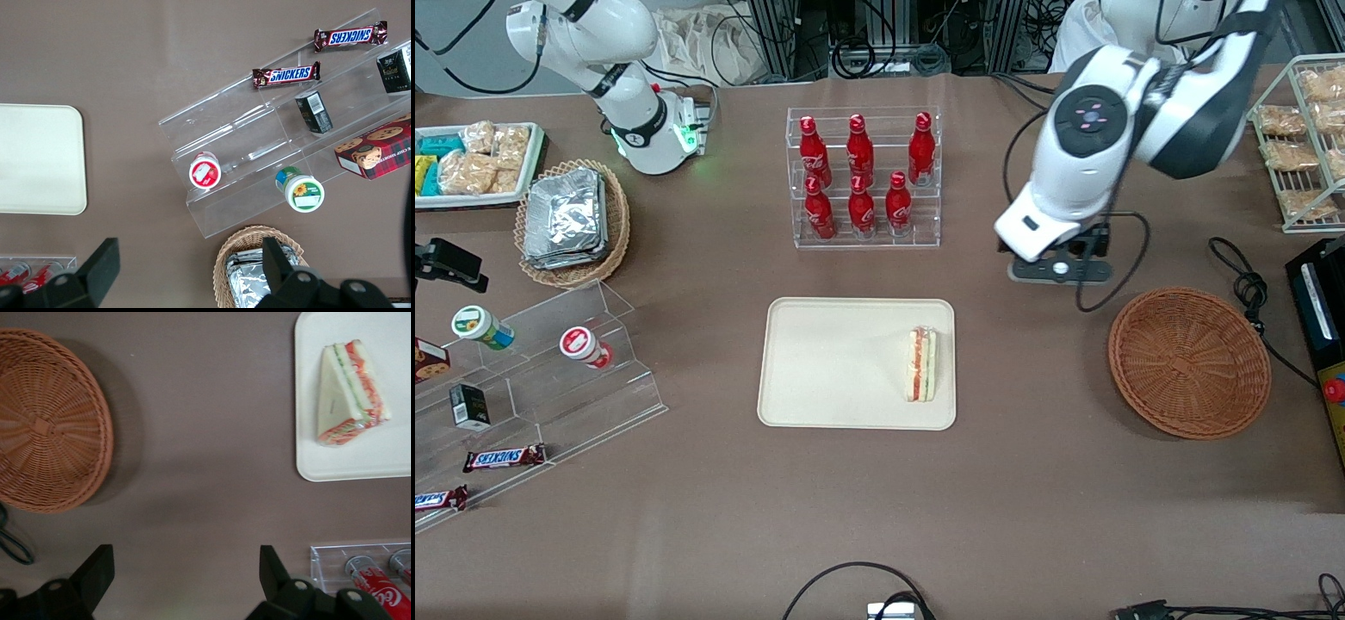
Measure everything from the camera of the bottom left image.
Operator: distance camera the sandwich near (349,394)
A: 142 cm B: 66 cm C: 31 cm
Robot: C
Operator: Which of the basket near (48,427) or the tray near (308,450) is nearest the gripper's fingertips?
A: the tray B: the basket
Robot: A
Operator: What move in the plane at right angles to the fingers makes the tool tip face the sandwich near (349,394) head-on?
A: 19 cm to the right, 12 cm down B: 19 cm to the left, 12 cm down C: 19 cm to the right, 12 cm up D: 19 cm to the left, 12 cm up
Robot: C
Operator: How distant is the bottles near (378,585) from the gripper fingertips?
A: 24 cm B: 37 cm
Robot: B
